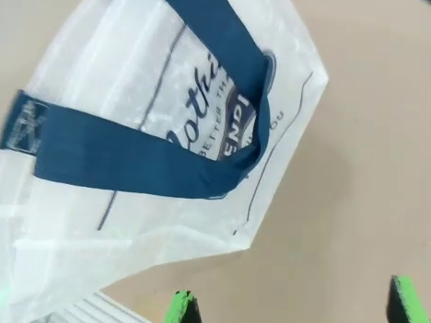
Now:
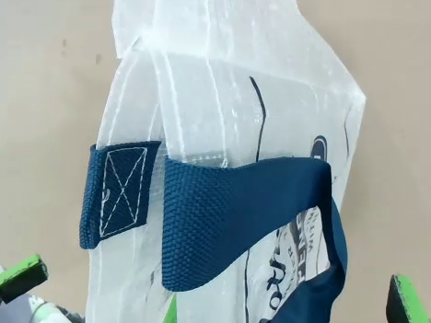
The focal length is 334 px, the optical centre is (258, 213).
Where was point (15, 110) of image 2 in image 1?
[43, 29]
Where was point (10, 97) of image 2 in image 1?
[44, 17]
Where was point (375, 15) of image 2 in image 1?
[351, 24]
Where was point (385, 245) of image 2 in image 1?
[324, 224]
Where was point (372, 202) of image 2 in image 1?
[318, 177]
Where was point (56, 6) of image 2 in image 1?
out of view
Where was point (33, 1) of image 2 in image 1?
out of view
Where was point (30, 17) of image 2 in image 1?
out of view
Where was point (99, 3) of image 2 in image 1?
out of view
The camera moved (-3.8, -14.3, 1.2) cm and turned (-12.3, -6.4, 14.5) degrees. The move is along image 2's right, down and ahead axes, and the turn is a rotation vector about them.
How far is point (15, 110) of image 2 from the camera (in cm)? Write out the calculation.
Same point in image 1: (43, 29)
Lens distortion: too large to triangulate
Depth by eye ≈ 35.7 cm
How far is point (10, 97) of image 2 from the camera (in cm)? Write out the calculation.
Same point in image 1: (44, 17)
Lens distortion: too large to triangulate
Depth by eye ≈ 34.9 cm
